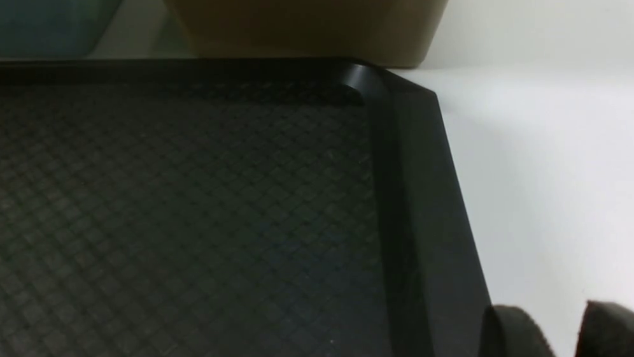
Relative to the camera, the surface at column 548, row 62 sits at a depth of 38.8 centimeters.
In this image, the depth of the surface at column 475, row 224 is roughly 28.4 centimeters.
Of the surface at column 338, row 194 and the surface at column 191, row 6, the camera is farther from the surface at column 191, row 6.
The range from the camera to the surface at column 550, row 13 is 43.6 centimeters.
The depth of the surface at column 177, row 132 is 33.5 centimeters.
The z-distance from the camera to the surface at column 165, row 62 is 38.3 centimeters.
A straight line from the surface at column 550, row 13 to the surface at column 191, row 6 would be 26.4 centimeters long.
